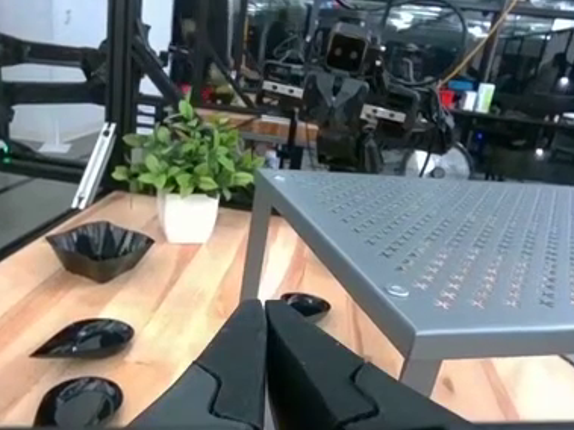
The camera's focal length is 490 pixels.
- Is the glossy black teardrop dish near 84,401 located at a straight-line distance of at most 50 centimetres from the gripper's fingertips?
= yes
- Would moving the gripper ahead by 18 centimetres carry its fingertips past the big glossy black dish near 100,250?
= no
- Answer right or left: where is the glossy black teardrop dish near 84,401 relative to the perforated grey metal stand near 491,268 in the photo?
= left
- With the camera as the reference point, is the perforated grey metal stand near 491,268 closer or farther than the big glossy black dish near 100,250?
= closer
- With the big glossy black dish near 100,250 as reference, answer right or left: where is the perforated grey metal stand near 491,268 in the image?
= right
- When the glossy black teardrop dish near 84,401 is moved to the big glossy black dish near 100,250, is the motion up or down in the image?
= up
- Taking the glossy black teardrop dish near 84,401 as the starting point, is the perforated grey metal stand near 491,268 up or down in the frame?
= up
